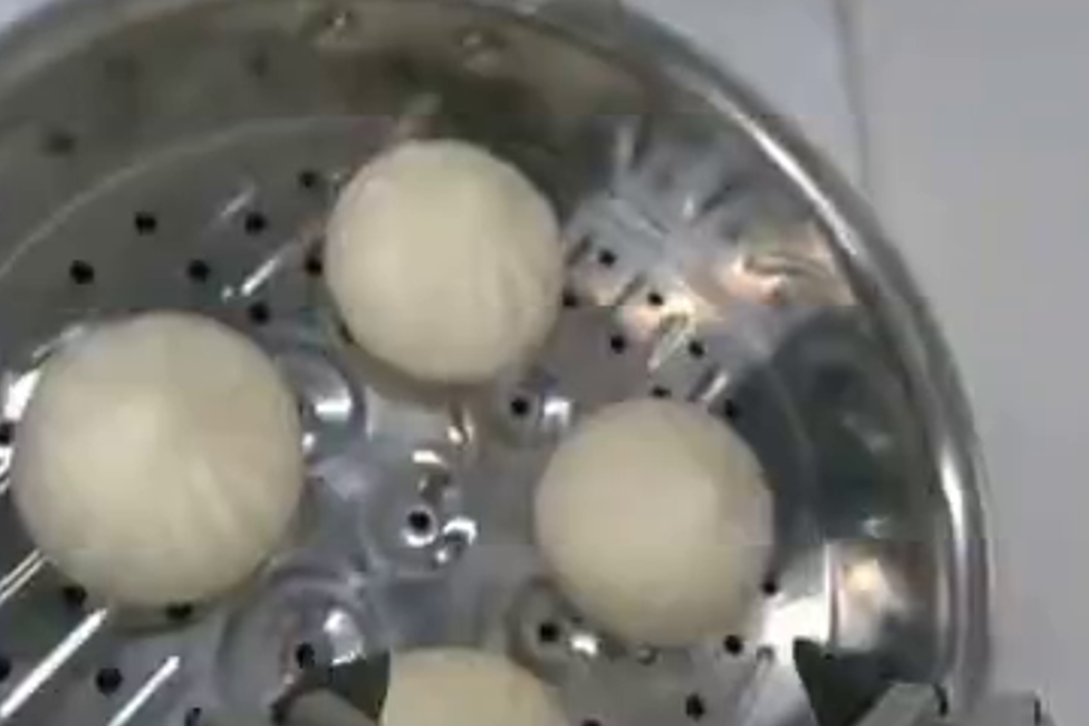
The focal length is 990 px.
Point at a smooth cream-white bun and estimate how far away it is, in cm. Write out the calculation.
Location: (158, 440)
Edges: (12, 488), (300, 430)
Apparent size = √((300 - 12)² + (488 - 430)²) = 294 px
Actual size ≈ 7.1 cm
Distance = focal length × actual size / apparent size = 990 × 7.1 / 294 = 23.9 cm
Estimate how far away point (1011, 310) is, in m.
0.486
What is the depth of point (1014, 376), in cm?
47.9
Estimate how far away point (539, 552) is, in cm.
30.5
